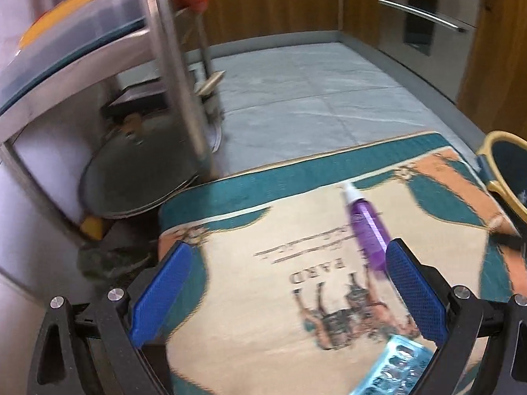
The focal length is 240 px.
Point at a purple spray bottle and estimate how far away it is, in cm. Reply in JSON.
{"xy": [369, 230], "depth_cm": 26.0}
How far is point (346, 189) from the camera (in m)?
0.31
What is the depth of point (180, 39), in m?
0.21
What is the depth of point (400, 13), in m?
0.83
